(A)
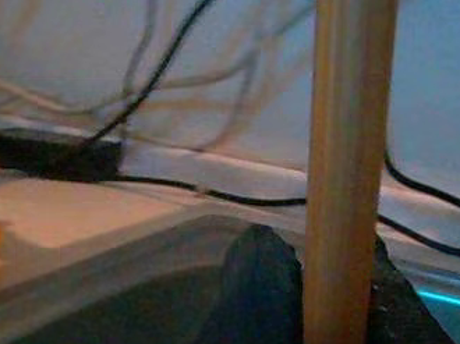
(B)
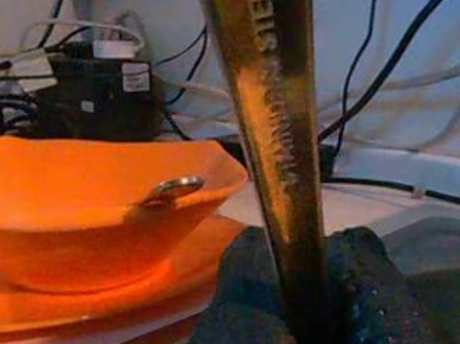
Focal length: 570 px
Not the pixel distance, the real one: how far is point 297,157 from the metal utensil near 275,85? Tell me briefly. Roughly 0.9 centimeters in a straight line.
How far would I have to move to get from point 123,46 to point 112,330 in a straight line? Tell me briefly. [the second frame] It's about 51.6 centimeters.
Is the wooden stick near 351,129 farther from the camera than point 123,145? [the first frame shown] no
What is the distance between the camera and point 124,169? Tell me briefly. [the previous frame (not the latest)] 56.1 centimeters, roughly.
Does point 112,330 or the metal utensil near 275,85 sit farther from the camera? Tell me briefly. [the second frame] Point 112,330, it's more distant.
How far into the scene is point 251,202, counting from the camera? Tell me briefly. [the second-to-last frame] It's roughly 48.4 centimeters from the lens.
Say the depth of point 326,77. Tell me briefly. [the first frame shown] The camera is 6.2 centimeters from point 326,77.
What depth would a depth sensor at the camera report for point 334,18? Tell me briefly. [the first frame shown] I'd say 6.1 centimeters.
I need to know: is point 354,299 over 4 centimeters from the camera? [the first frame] yes
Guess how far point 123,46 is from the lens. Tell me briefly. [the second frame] About 70.7 centimeters from the camera.
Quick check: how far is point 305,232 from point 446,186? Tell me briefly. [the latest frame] They're about 44.2 centimeters apart.
